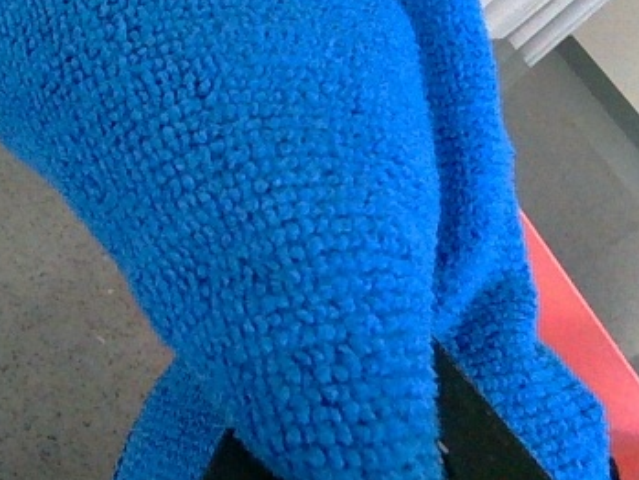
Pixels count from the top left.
How much distance separates the camera from the spot at (251, 266) in metres? ~0.07 metres
Check whether the distance from the camera to the spot at (134, 453) exceeds 0.06 metres. True or false? true
Next, the distance between the spot at (251, 266) and the spot at (134, 453). (Unit: metres) ~0.06 metres
Identify the one closer to the camera: the spot at (368, 389) or the spot at (22, 251). the spot at (368, 389)
How far do you reckon the spot at (22, 251) is from the spot at (156, 312) in metres? ~0.40 metres
